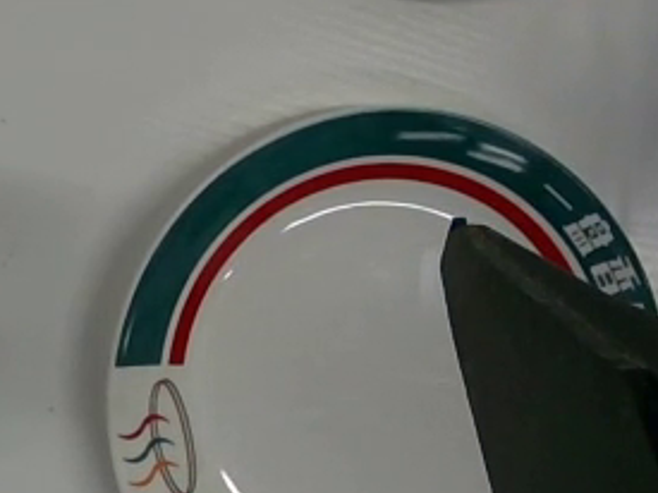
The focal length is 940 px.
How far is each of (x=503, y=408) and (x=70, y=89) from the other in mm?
234

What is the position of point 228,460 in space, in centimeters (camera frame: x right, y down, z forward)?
(-3.6, 7.4, 33.7)

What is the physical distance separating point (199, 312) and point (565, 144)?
0.493 feet

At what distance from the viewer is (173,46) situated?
12.73 inches

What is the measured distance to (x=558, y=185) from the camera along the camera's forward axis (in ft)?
1.14

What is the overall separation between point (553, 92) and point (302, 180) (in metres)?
0.10

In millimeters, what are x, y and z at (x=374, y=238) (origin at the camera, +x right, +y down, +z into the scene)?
(15, -4, 344)

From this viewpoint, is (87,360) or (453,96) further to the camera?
(453,96)

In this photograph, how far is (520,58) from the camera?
0.35 m

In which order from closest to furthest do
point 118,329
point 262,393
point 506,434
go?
point 506,434, point 118,329, point 262,393

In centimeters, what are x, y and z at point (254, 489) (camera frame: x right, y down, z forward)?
(-2.7, 8.4, 34.0)

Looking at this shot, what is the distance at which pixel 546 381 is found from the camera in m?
0.11

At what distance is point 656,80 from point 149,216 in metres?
0.20

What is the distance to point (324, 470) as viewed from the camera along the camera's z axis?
0.34m

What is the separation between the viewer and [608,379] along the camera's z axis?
9.2 centimetres

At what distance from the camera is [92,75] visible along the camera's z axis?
0.32 m

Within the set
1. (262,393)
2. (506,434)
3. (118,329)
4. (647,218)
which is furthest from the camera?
(647,218)

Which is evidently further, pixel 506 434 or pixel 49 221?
pixel 49 221

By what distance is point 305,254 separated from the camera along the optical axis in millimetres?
338

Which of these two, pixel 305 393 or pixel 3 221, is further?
pixel 305 393

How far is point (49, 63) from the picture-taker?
12.33 inches

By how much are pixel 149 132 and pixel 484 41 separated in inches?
5.08

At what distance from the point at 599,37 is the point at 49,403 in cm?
24.3
